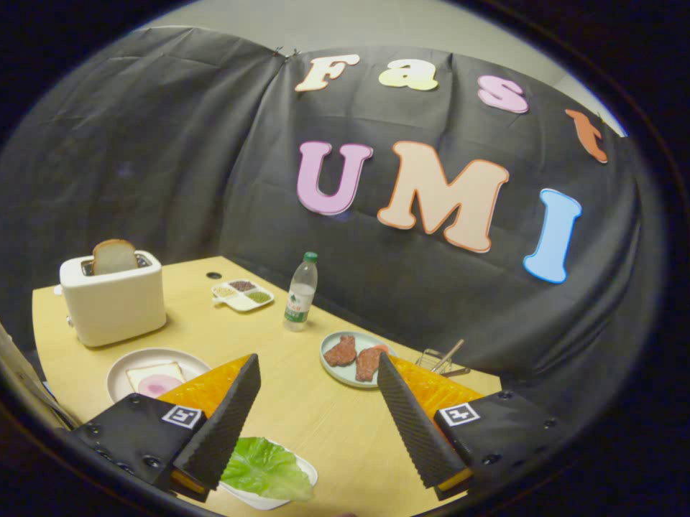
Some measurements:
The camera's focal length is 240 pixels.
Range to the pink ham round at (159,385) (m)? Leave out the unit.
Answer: 0.230
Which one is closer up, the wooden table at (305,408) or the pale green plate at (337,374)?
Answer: wooden table
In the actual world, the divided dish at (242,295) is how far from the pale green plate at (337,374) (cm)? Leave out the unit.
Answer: 39.7
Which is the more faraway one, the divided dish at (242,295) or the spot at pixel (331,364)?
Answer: divided dish at (242,295)
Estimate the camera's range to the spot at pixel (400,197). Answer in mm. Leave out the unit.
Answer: 652
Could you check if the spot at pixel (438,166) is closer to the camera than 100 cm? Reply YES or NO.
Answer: YES
